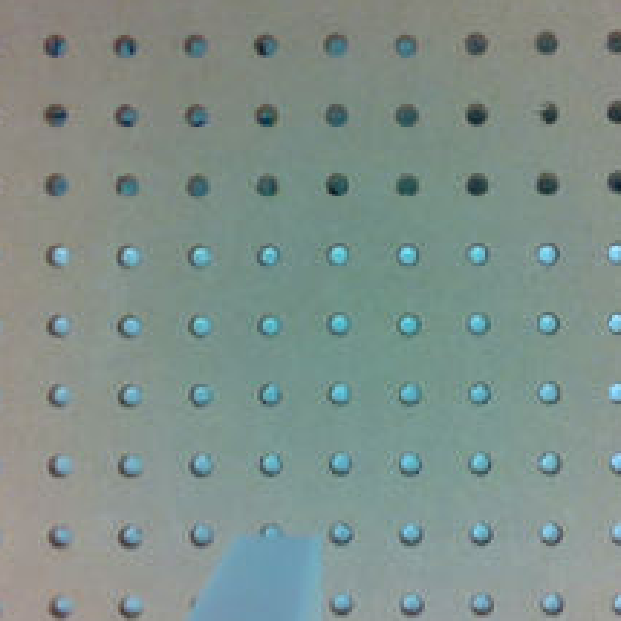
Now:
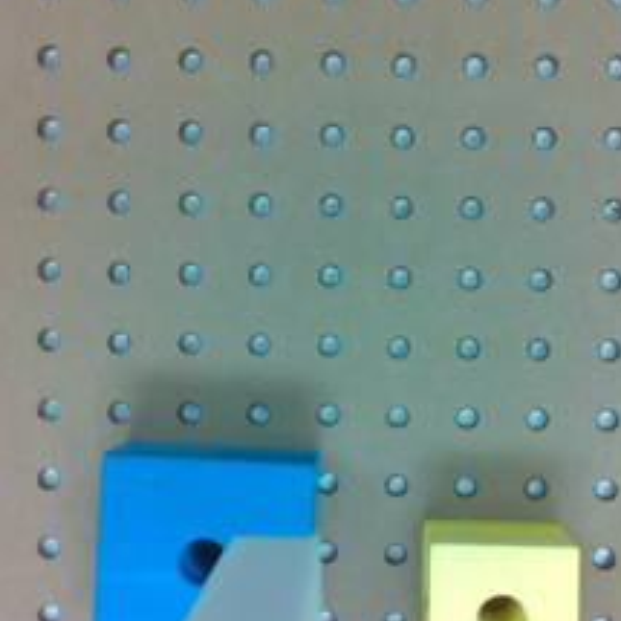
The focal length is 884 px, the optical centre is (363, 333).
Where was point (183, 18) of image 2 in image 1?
[193, 496]
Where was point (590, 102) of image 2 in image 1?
[596, 568]
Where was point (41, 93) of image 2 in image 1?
[54, 573]
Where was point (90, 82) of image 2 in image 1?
[102, 560]
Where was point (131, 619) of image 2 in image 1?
out of view
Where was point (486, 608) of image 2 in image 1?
out of view
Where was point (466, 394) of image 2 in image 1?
out of view
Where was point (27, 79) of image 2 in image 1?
[40, 560]
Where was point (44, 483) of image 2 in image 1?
out of view
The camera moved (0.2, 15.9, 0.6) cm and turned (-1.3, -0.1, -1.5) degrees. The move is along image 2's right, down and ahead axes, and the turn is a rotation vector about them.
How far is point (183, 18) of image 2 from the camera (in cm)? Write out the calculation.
Match in image 1: (193, 496)
Lens distortion: small
Without the rotation = (193, 496) rotated by (1.3, 0.1, 1.5) degrees = (191, 471)
Parallax in y = 471 - 18 = 453 px
Pixels from centre = 471 - 333 = 138 px
Depth = (focal length × move down - pixels from centre × move ahead) / parallax = (884 × 15.9 - 138 × 0.6) / 453 = (14055.6 - 82.8) / 453 = 13972.8 / 453 = 30.8 cm
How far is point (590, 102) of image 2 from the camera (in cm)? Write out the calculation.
Match in image 1: (596, 568)
Lens distortion: small
Without the rotation = (596, 568) rotated by (1.3, 0.1, 1.5) degrees = (590, 553)
Parallax in y = 553 - 102 = 451 px
Pixels from centre = 553 - 333 = 220 px
Depth = (focal length × move down - pixels from centre × move ahead) / parallax = (884 × 15.9 - 220 × 0.6) / 451 = (14055.6 - 132) / 451 = 13923.6 / 451 = 30.9 cm
